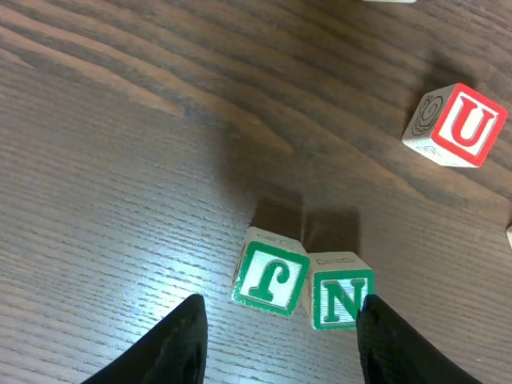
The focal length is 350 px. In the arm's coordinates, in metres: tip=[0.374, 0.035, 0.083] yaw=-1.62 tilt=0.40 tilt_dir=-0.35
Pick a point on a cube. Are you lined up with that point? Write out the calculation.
Cube: at (271, 270)
Where the gripper would land: (260, 257)
Error right in the picture ≈ 0.004 m
Error up in the picture ≈ -0.006 m
Picture right, in the arm's axes = (cos(yaw), sin(yaw)) = (cos(-1.62), sin(-1.62)) = (-0.049, -0.999)
Picture up, in the arm's axes = (-sin(yaw), cos(yaw)) = (0.999, -0.049)
Move = error right × picture right + error up × picture up = 0.004 × (-0.049, -0.999) + (-0.006) × (0.999, -0.049) = (-0.006, -0.004) m
Goal = tip + move = (0.374, 0.035) + (-0.006, -0.004) = (0.368, 0.031) m
Length of the move = √((-0.006)² + (-0.004)²) = 0.007 m
Lined up (within 0.02 m)? 0.007 < 0.02, so yes
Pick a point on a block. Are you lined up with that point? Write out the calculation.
Block: at (459, 121)
Where the gripper would land: (260, 257)
Error right in the picture ≈ 0.092 m
Error up in the picture ≈ 0.063 m
Picture right, in the arm's axes = (cos(yaw), sin(yaw)) = (cos(-1.62), sin(-1.62)) = (-0.049, -0.999)
Picture up, in the arm's axes = (-sin(yaw), cos(yaw)) = (0.999, -0.049)
Move = error right × picture right + error up × picture up = 0.092 × (-0.049, -0.999) + 0.063 × (0.999, -0.049) = (0.058, -0.095) m
Goal = tip + move = (0.374, 0.035) + (0.058, -0.095) = (0.432, -0.060) m
Length of the move = √(0.058² + (-0.095)²) = 0.111 m
Lined up (within 0.02 m)? 0.111 ≥ 0.02, so no
